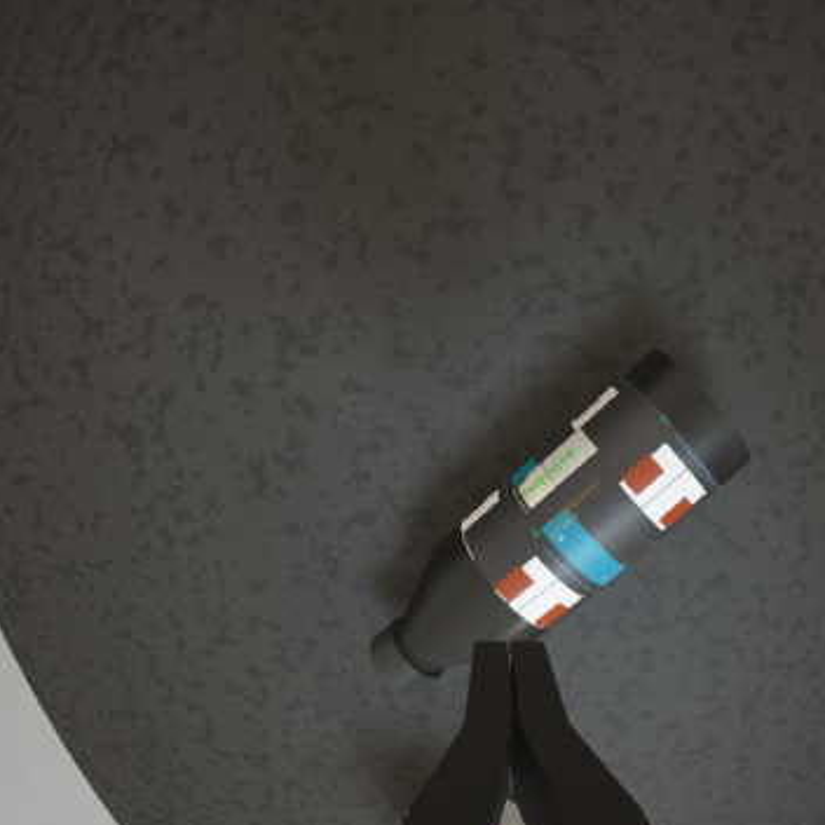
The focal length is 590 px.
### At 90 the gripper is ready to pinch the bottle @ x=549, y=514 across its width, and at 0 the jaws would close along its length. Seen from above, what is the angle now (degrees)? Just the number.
45

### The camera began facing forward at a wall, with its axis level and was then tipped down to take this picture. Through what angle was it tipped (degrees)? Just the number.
76

